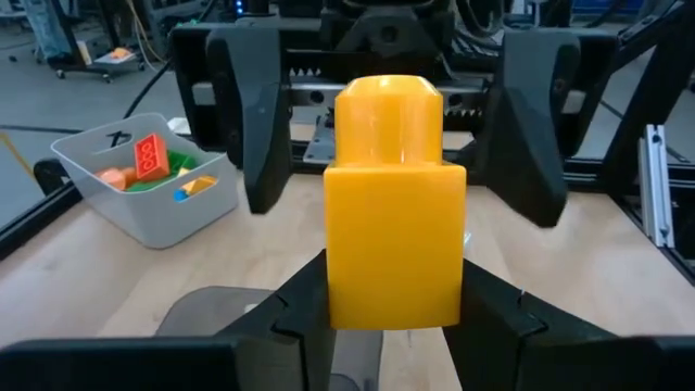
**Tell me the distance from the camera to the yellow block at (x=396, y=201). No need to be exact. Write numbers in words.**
eighty-two millimetres

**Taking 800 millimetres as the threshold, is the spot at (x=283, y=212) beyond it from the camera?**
no

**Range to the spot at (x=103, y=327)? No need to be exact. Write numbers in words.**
three hundred six millimetres

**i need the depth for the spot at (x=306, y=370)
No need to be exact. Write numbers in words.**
sixty-four millimetres

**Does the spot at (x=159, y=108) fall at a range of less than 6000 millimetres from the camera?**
yes

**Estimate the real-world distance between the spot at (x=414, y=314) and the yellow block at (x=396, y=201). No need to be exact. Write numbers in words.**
twenty-eight millimetres

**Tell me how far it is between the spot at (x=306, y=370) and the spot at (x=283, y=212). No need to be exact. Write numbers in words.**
three hundred ninety-one millimetres

